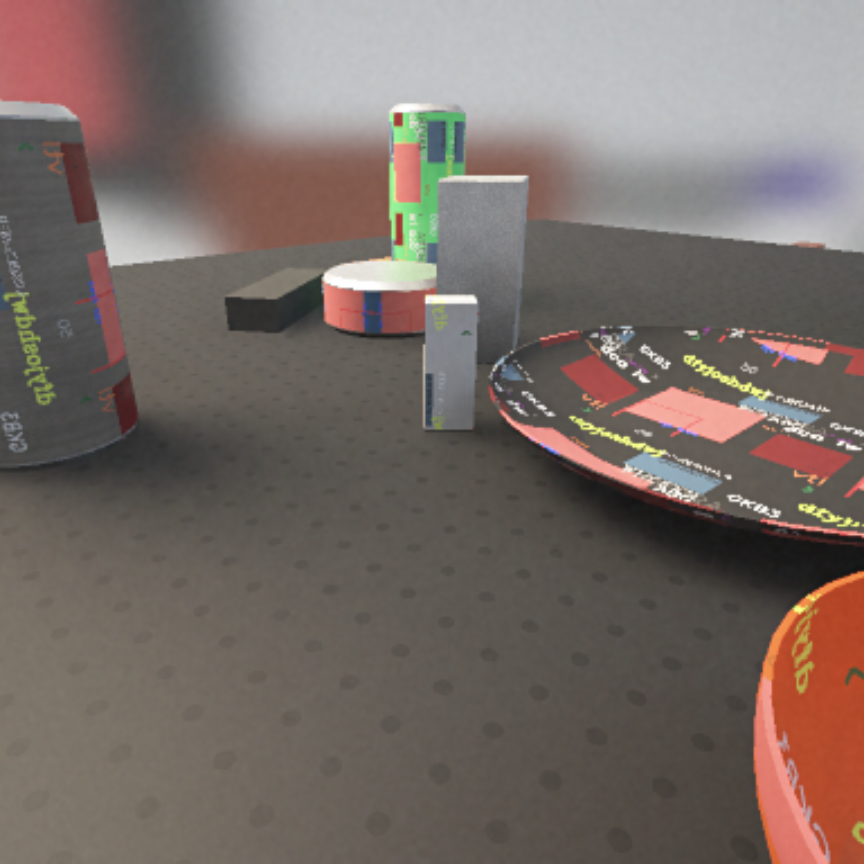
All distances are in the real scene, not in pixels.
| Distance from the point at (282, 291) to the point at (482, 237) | 16cm |
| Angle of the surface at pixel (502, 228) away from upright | 0° |
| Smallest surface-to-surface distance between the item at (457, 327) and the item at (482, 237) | 8cm |
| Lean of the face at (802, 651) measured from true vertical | 11° |
